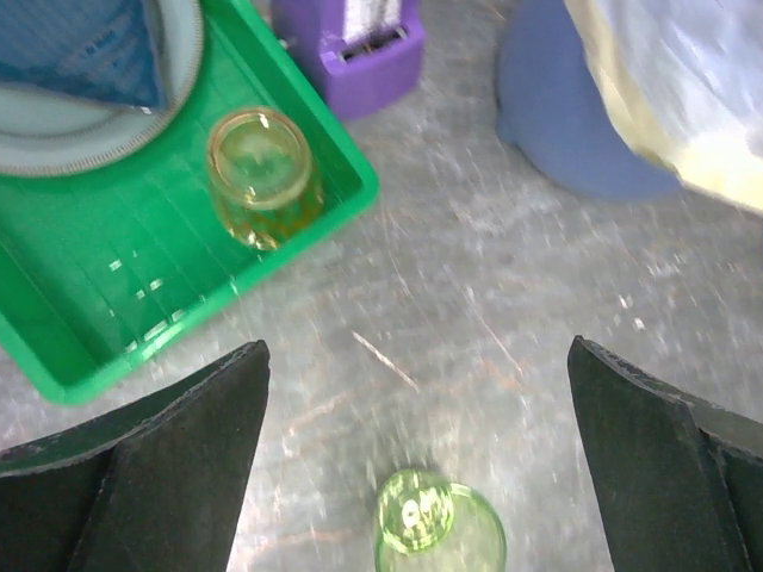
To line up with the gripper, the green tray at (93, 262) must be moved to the right in this image.
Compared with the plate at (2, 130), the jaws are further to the right in the image.
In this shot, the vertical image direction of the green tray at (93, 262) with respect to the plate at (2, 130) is down.
